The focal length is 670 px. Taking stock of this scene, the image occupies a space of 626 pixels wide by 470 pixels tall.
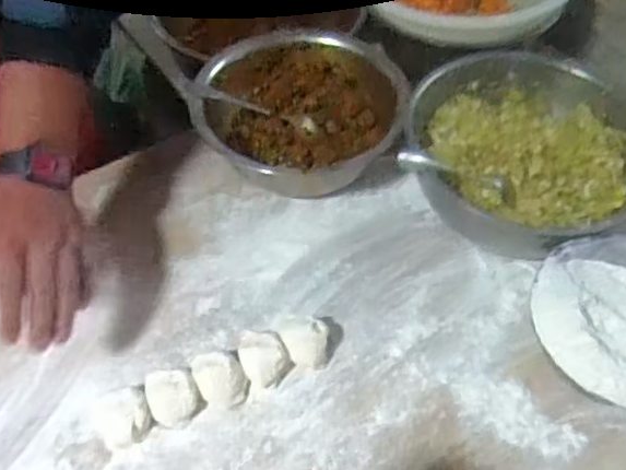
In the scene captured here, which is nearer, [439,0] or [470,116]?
[470,116]

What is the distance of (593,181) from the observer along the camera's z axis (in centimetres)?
78.5

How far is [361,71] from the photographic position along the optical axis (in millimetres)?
855

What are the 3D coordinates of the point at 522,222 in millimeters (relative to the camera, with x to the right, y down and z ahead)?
(239, -14, 753)

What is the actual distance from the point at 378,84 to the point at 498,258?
0.27 metres

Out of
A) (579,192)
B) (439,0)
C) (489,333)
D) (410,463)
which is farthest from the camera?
(439,0)

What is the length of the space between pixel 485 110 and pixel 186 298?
16.88 inches

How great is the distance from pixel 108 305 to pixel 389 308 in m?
0.30

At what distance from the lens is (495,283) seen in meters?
0.74

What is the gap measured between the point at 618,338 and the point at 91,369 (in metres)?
0.51

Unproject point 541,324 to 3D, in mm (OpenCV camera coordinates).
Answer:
(214, 83, 619)

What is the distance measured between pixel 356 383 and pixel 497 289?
0.644ft

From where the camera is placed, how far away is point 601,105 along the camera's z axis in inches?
31.66

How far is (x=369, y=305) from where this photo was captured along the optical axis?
720 millimetres

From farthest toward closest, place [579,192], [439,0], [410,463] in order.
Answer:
1. [439,0]
2. [579,192]
3. [410,463]

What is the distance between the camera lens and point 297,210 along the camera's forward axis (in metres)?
0.79

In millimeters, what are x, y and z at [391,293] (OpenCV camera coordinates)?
(86, 64, 729)

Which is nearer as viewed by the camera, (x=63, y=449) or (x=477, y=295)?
(x=63, y=449)

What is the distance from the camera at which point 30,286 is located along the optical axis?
0.59m

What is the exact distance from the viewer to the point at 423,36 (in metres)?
0.89

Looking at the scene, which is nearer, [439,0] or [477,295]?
[477,295]

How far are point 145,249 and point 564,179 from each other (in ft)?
1.64

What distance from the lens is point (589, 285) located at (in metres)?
0.66
